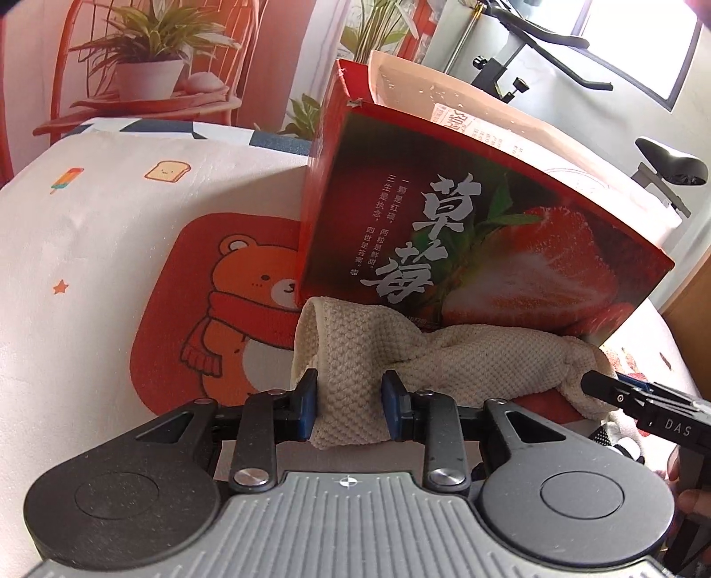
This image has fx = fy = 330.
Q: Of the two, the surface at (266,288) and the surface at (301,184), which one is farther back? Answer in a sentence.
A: Out of the surface at (266,288) and the surface at (301,184), the one further from the camera is the surface at (301,184).
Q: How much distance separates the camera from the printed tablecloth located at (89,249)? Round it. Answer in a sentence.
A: The depth of the printed tablecloth located at (89,249) is 18 cm.
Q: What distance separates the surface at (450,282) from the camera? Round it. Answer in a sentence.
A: Seen from the camera, the surface at (450,282) lies at a depth of 19 cm.
